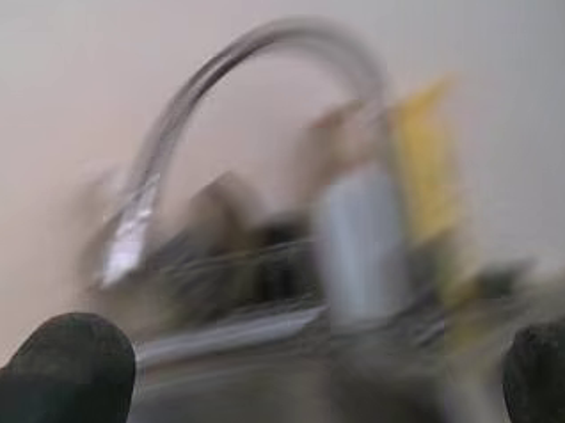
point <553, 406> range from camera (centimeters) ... 8.8
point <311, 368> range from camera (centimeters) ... 58.7
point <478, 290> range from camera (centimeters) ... 66.3
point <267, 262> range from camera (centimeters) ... 63.9
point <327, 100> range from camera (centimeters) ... 69.3
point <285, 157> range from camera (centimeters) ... 69.8
